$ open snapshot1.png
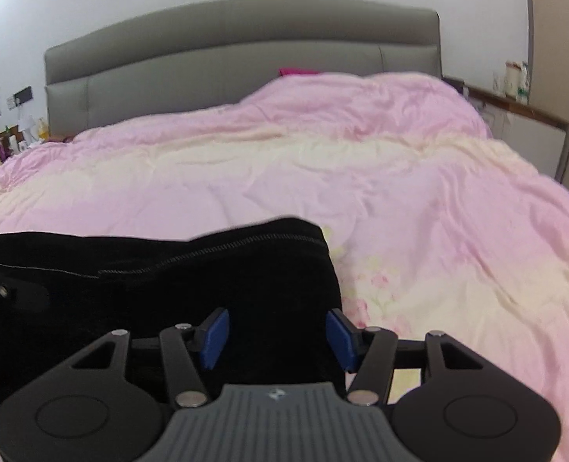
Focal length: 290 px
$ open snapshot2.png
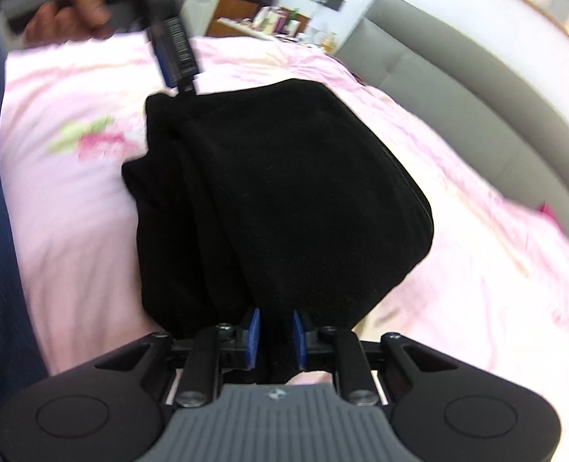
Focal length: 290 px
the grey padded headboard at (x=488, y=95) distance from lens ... 33.0 inches
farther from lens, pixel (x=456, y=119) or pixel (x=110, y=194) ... pixel (x=456, y=119)
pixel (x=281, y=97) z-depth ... 9.5 inches
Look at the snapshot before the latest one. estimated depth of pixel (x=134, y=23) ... 34.3 inches
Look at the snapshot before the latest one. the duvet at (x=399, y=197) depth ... 15.8 inches
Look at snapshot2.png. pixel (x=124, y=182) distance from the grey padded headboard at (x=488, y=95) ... 48.3 inches
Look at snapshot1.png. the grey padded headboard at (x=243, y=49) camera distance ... 36.6 inches
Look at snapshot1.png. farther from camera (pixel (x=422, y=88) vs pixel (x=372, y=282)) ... pixel (x=422, y=88)
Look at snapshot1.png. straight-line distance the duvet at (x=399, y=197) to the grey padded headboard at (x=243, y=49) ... 34.9 inches
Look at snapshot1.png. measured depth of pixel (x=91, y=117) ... 38.3 inches
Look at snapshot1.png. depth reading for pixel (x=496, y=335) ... 8.2 inches
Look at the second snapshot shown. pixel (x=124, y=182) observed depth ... 9.7 inches
